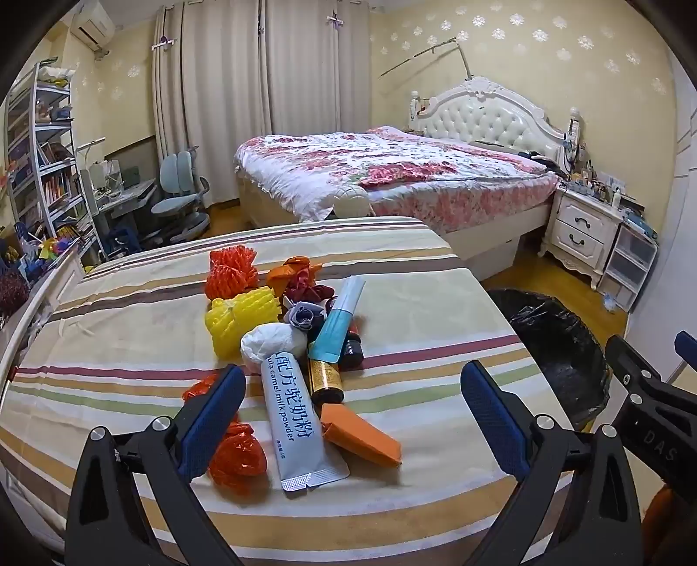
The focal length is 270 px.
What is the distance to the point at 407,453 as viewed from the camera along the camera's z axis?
5.99 inches

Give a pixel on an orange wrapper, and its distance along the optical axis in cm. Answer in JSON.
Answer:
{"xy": [361, 435], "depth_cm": 14.4}

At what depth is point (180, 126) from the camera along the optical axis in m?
1.813

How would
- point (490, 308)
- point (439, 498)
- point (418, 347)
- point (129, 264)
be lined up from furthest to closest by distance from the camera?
point (129, 264), point (490, 308), point (418, 347), point (439, 498)

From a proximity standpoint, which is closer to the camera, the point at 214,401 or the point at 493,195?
the point at 214,401

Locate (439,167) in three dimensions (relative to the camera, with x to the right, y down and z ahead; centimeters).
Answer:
(34.0, -48.8, 91.9)

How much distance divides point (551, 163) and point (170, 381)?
2.216 meters

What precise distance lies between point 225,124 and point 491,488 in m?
2.993

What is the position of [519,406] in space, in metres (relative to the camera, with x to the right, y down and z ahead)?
(0.055, 0.037, 0.070)

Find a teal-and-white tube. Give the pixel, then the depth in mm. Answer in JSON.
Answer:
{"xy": [340, 322], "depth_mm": 215}

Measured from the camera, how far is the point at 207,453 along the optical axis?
66 millimetres

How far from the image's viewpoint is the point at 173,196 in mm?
1984

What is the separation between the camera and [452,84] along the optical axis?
1956mm

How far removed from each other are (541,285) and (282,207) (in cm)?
148.8

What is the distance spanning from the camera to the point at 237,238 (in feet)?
1.428

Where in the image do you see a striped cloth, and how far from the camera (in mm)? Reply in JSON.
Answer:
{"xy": [130, 313], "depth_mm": 272}

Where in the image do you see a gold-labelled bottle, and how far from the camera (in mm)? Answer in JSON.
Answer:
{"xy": [324, 376], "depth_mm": 181}

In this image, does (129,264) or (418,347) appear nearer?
(418,347)

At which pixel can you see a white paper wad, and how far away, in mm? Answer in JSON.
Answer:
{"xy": [272, 344], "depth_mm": 183}

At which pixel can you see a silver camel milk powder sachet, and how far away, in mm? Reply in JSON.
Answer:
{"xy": [296, 418], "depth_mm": 154}

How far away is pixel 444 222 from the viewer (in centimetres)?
89.3

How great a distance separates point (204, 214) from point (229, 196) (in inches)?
19.36

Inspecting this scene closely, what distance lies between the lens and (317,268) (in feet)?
0.910
